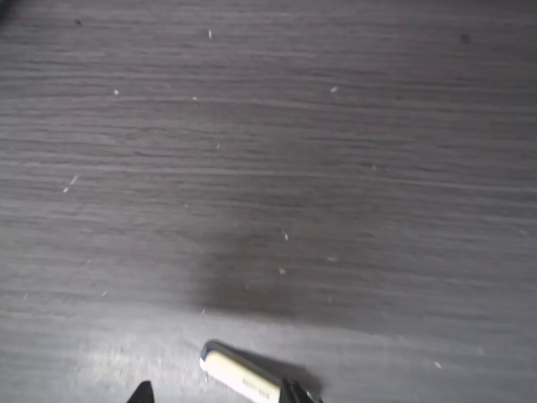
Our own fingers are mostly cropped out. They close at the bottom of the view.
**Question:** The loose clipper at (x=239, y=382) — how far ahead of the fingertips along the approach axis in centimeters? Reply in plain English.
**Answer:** Still 2.2 centimeters.

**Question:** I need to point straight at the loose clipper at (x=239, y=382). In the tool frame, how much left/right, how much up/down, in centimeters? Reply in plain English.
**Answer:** You'd move 0.4 centimeters to the right and 2.4 centimeters down.

